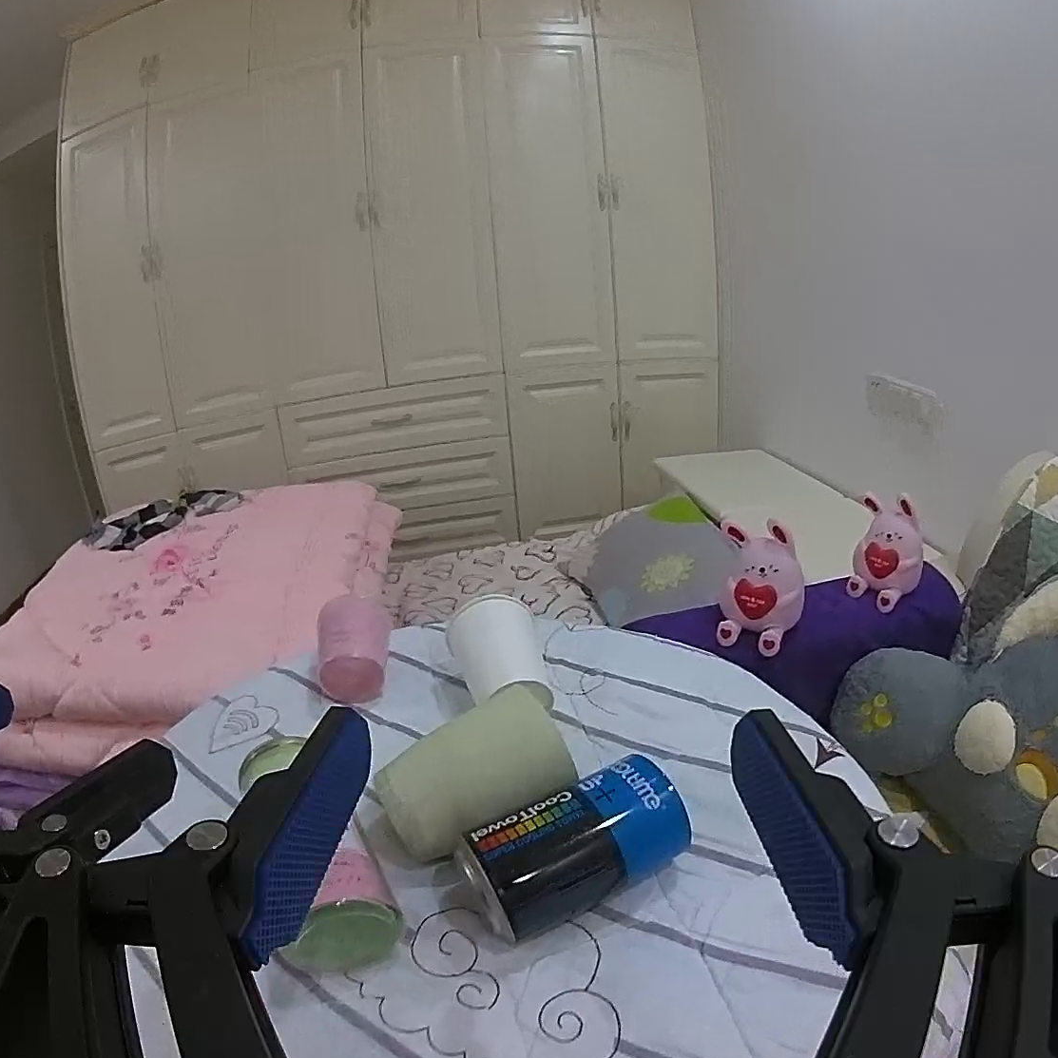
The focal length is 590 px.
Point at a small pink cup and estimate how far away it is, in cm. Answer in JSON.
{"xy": [352, 649], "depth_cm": 43.2}
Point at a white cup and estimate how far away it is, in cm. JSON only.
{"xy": [498, 646], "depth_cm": 41.2}
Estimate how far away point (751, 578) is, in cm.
70.4
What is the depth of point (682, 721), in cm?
40.4
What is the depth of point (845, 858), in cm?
7.3
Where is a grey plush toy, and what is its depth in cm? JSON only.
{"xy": [1024, 770], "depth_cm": 48.0}
